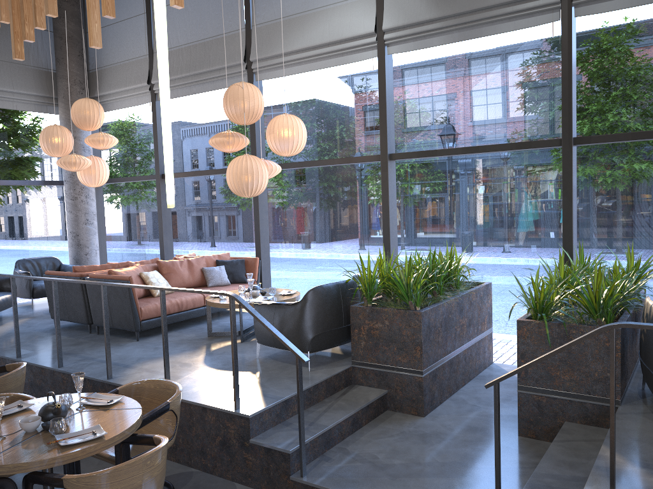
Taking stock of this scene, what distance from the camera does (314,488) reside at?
12.2 ft

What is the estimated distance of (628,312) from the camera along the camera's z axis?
4184mm

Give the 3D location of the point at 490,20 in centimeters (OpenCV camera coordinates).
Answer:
(173, -236, 597)

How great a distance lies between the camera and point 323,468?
3895mm

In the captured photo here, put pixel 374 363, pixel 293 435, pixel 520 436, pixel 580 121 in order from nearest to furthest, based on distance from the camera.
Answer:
pixel 293 435 → pixel 520 436 → pixel 374 363 → pixel 580 121

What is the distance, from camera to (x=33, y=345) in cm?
632

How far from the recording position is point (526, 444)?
4.16 meters

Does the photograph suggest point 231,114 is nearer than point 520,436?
No

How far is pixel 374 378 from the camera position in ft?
16.4

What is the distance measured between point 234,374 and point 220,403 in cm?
32

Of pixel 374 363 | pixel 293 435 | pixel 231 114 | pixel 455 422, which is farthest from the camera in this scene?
pixel 231 114

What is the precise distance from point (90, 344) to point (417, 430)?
3.78 m

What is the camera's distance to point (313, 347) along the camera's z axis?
4979 millimetres

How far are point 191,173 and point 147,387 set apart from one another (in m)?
5.12

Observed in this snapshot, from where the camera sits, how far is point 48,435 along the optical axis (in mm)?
3198

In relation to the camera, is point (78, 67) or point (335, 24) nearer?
point (335, 24)

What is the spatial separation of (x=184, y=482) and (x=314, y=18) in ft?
18.5

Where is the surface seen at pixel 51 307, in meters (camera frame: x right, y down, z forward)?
(-3.48, 0.80, 7.16)

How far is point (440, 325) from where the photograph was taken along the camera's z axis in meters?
5.03

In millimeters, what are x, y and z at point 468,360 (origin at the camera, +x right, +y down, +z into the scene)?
(1408, 1155, 5610)

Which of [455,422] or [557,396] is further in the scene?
[455,422]

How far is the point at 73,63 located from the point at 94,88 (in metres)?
0.50

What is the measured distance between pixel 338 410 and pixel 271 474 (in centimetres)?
80
